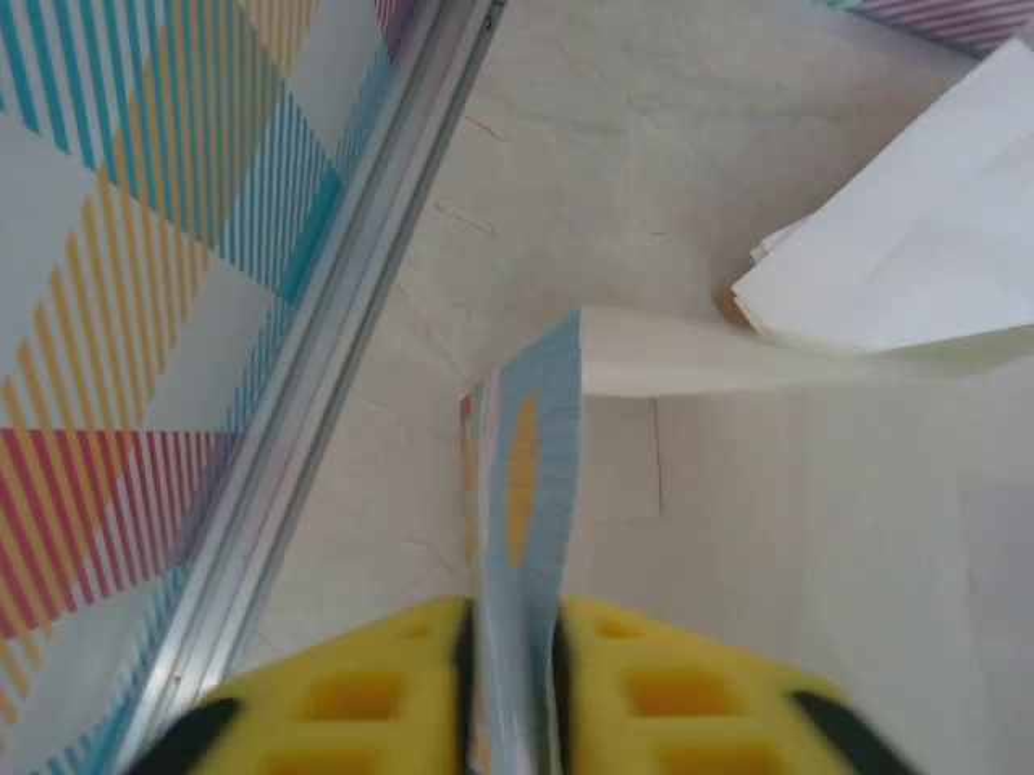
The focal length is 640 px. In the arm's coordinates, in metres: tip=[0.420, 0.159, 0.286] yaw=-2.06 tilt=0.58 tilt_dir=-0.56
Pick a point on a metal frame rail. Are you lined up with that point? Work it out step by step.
Metal frame rail: pixel (323, 372)
Spot straight below the gripper: (490, 511)
Gap right in the image ≈ -0.098 m
Gap up in the image ≈ 0.082 m
Image right, in the arm's axes = (cos(yaw), sin(yaw)) = (cos(-2.06), sin(-2.06)) = (-0.470, -0.883)
Image up, in the arm's axes = (-sin(yaw), cos(yaw)) = (0.883, -0.470)
Move = gap right × image right + gap up × image up = -0.098 × (-0.470, -0.883) + 0.082 × (0.883, -0.470) = (0.118, 0.048) m
Target = tip + move = (0.420, 0.159) + (0.118, 0.048) = (0.538, 0.207) m
Length of the move = √(0.118² + 0.048²) = 0.127 m
Lined up (within 0.02 m)? 0.127 ≥ 0.02, so no
